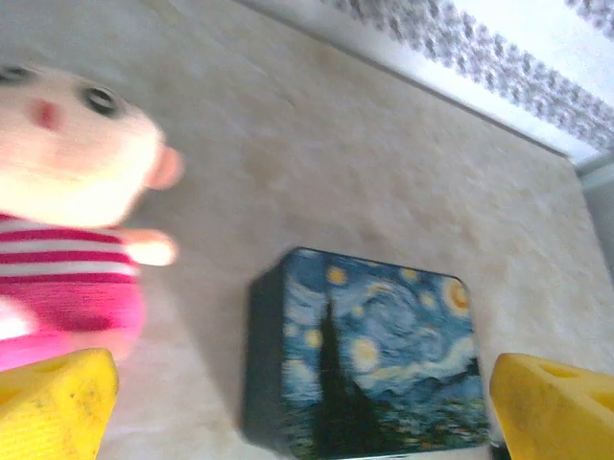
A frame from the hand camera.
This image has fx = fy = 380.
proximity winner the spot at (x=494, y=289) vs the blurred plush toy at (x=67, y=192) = blurred plush toy at (x=67, y=192)
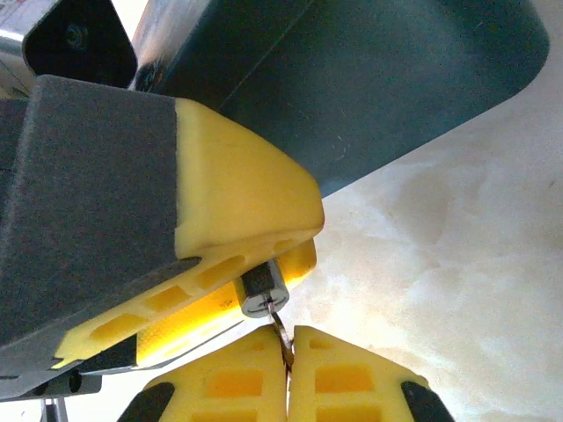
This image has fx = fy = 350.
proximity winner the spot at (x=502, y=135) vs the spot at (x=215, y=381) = spot at (x=215, y=381)
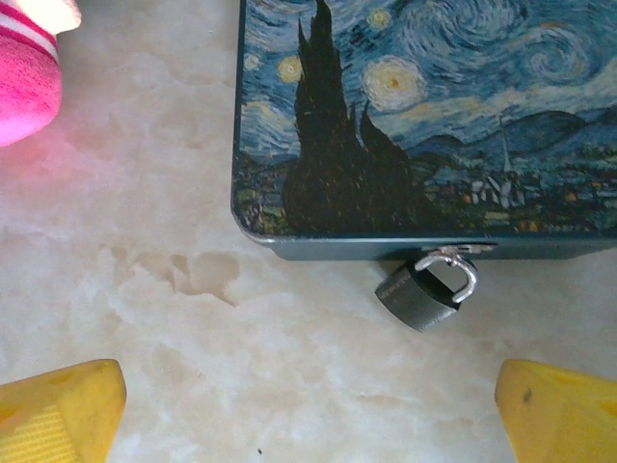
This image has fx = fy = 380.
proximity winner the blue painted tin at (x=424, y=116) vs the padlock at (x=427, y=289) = blue painted tin
